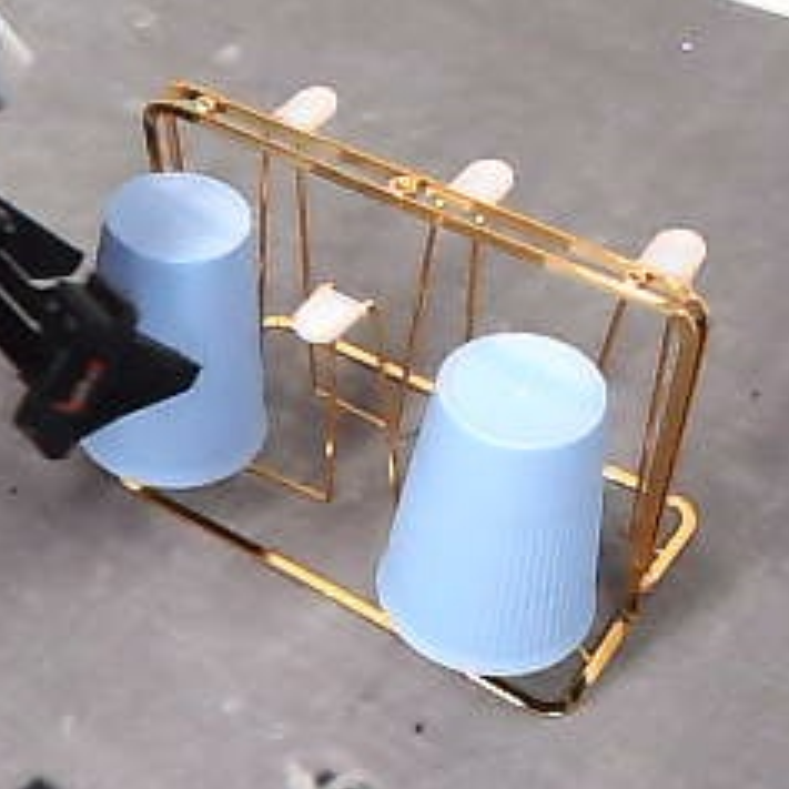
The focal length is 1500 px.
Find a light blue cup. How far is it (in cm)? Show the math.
Pixel: (491, 560)
Edge pixels: (480, 670), (504, 335)
Apparent span = sqrt((504 - 480)**2 + (670 - 335)**2) = 336 px
Physical span ~ 12.2 cm
Distance = focal length * physical span / apparent span = 1500 * 12.2 / 336 = 54.5 cm
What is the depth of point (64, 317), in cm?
49.0
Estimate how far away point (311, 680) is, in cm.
59.7
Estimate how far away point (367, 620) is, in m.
0.613
